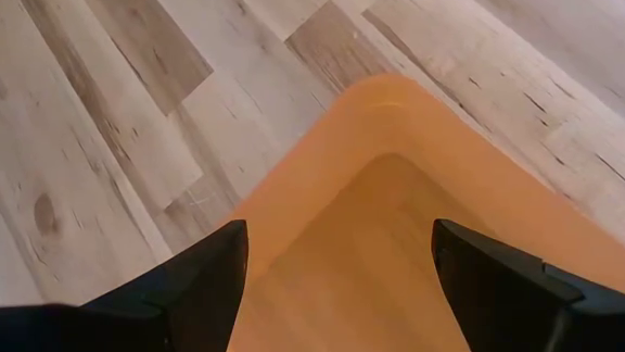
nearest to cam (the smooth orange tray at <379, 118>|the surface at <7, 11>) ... The smooth orange tray at <379, 118>
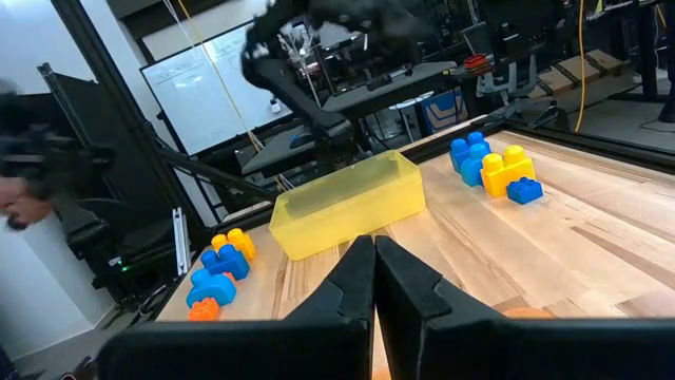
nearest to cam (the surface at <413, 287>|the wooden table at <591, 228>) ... The surface at <413, 287>
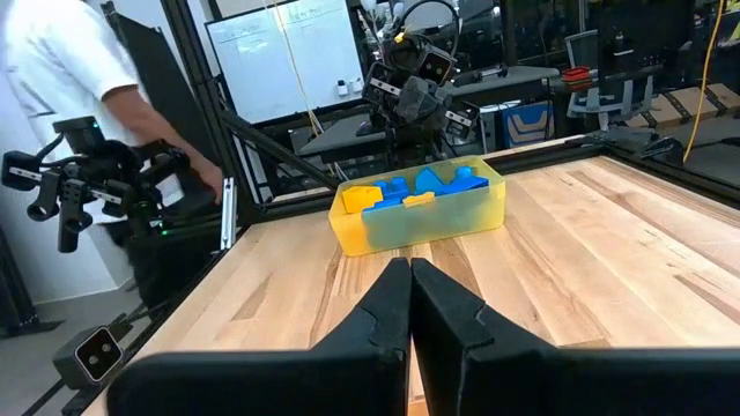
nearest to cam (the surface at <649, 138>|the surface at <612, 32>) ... The surface at <649, 138>
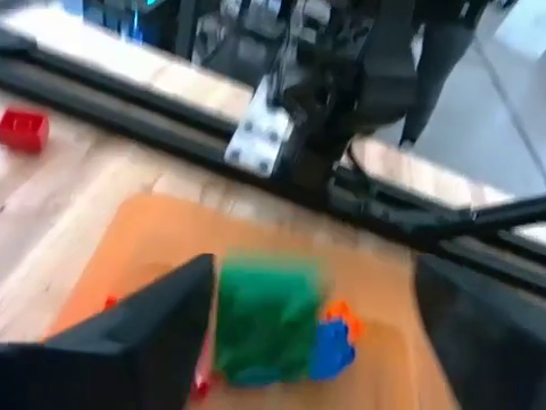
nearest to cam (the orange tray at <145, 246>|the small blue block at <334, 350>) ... The small blue block
